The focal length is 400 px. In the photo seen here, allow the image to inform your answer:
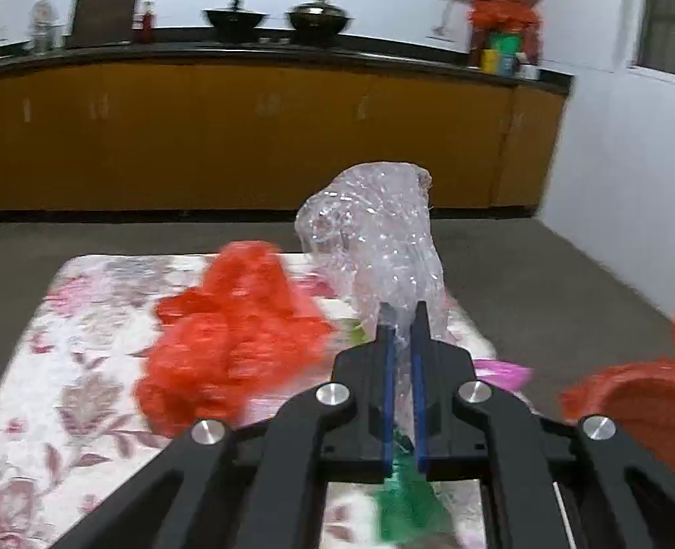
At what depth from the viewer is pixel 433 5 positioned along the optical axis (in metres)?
1.88

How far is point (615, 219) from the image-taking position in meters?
1.56

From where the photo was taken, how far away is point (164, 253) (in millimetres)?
1516

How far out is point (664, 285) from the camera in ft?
4.30

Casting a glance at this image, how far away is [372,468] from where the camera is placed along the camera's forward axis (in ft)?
0.24

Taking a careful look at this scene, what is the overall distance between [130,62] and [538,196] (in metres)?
2.19

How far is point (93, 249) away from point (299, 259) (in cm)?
131.2

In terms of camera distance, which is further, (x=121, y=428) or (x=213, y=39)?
(x=213, y=39)

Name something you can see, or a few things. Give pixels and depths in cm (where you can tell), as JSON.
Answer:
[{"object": "floral table", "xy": [44, 379]}, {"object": "kitchen counter", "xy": [273, 52], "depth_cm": 142.7}, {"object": "clear bubble-wrap sheet", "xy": [378, 235]}, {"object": "red bag", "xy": [228, 346], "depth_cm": 30.4}, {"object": "basket", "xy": [634, 399], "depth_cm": 39.8}]

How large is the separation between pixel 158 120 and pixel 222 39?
19.64 inches

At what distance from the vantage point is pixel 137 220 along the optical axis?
172.1 centimetres

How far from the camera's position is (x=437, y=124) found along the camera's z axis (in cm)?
172.7

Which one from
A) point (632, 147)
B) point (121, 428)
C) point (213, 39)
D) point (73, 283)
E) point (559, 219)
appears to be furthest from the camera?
point (559, 219)

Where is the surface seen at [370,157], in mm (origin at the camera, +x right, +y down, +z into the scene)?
(145, -524, 1756)

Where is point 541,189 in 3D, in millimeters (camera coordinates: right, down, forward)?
(1159, -466, 2046)

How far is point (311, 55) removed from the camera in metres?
1.47

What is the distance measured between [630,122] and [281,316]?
6.087 ft

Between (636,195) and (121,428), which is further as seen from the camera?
(636,195)
